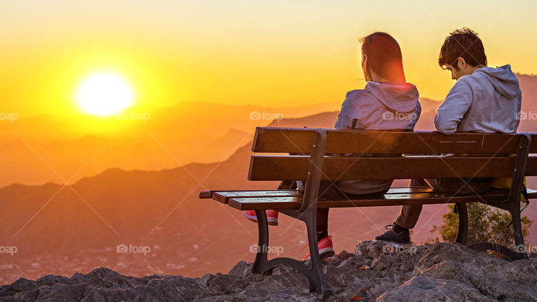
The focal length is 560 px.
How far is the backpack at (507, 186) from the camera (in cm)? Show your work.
Endpoints: (493, 181), (529, 202)
Actual size ≈ 32.2 cm
Apparent size = √((529 - 493)² + (202 - 181)²) = 42 px
Depth = focal length × actual size / apparent size = 560 × 32.2 / 42 = 429.3 cm
